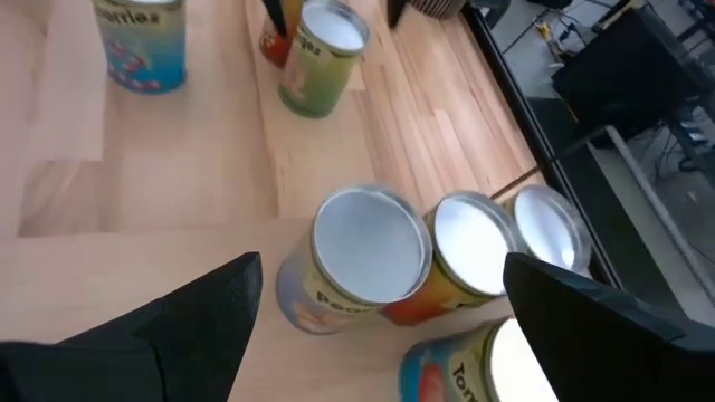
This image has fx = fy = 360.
[INFO] width across the silver lid near 371,235 (centimetres): 6.6
[INFO] measured depth of the silver-lidded can near 355,266 (centimetres): 18.4
